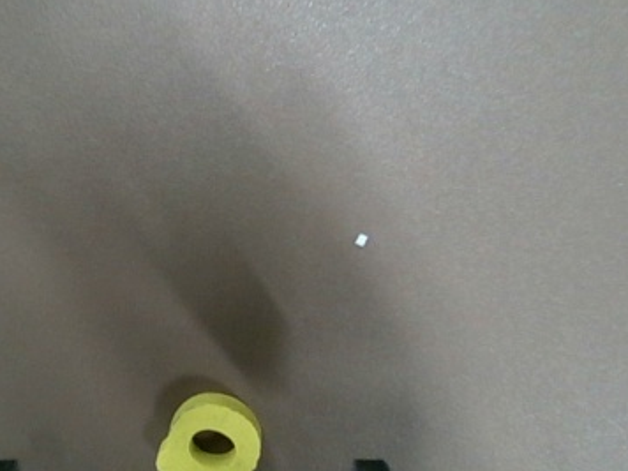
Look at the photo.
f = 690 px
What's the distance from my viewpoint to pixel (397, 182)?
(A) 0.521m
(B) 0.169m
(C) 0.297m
B
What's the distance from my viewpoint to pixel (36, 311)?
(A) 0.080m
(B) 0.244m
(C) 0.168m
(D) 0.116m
C
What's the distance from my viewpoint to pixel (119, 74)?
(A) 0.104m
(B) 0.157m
B
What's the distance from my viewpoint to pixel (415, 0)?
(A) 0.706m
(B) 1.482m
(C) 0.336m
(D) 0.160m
D
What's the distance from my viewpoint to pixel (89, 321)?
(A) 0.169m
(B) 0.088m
A
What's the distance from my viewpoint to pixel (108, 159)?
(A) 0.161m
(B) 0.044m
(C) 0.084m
A
